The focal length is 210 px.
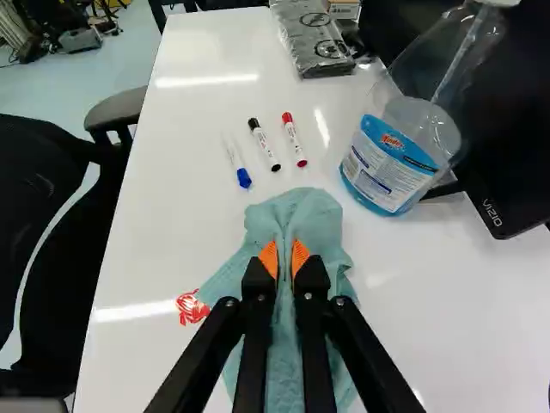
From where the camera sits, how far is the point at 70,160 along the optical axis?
0.468 meters

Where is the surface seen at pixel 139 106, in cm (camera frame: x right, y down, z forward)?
(-33.5, -25.4, 47.3)

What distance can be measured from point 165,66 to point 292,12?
1.241 feet

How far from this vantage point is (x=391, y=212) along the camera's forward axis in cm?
26.8

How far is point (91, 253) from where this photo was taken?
47.6 centimetres

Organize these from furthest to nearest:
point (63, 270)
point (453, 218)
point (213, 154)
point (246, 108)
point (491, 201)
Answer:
point (63, 270)
point (246, 108)
point (213, 154)
point (453, 218)
point (491, 201)

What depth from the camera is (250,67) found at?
0.469m

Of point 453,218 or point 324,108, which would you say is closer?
point 453,218

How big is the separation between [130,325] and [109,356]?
0.106ft

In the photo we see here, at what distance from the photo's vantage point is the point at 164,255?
0.848ft

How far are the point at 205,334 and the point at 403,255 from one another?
0.246m

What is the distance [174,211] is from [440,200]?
0.384 metres

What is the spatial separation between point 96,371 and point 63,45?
11.050 ft

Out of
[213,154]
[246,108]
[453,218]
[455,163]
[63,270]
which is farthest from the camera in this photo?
[63,270]

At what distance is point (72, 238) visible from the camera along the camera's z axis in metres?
0.491

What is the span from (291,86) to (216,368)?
0.484 metres

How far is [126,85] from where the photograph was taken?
176.2 cm

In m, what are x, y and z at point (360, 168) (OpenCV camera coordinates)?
(0.096, -0.058, 0.255)

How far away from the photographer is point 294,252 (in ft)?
0.537

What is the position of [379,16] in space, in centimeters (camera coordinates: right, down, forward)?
(18.6, -38.4, 38.8)

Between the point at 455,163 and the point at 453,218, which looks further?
the point at 453,218

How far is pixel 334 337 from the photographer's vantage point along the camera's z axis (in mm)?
117

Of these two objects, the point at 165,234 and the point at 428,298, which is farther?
the point at 165,234
